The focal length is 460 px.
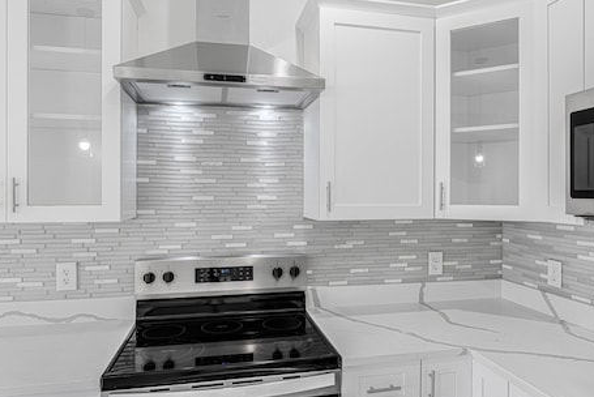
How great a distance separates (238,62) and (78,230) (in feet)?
3.19

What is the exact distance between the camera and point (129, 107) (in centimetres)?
190

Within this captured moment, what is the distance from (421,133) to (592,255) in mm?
847

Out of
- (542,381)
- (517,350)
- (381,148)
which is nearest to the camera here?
(542,381)

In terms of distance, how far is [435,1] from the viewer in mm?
2332

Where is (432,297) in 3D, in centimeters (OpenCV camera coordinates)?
(69, 50, 229)

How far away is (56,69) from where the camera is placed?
5.62ft

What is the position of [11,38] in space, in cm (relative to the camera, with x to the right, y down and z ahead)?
(-99, -56, 166)

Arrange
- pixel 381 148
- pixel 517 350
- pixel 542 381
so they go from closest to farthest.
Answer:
pixel 542 381, pixel 517 350, pixel 381 148

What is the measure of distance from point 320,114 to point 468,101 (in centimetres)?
63

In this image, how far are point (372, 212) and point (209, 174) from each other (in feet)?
2.45

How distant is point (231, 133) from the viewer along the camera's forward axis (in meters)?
2.10

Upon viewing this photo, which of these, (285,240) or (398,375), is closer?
(398,375)

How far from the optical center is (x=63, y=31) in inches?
67.8

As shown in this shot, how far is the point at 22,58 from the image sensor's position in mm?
1667

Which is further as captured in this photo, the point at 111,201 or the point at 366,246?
the point at 366,246

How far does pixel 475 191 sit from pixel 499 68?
51cm

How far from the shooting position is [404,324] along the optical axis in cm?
192

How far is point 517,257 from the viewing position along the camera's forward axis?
2259 millimetres

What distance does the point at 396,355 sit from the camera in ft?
5.22

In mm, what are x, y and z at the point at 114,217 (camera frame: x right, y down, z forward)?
(-664, 68, 1730)

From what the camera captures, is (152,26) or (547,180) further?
(152,26)

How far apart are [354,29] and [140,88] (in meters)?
0.88
